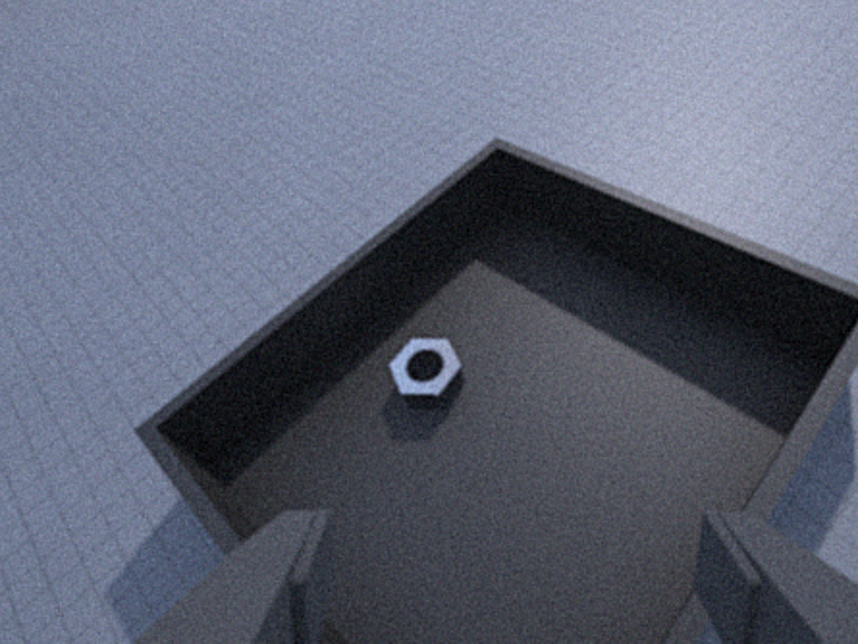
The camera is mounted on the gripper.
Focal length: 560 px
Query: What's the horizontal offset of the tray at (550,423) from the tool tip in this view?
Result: right 0.023 m
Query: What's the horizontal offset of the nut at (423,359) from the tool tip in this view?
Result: left 0.028 m
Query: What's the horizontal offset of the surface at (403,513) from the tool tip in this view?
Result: left 0.032 m
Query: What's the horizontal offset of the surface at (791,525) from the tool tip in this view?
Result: right 0.097 m
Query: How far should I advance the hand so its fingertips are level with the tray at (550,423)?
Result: 0.103 m
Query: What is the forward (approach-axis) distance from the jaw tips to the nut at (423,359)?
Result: 0.129 m
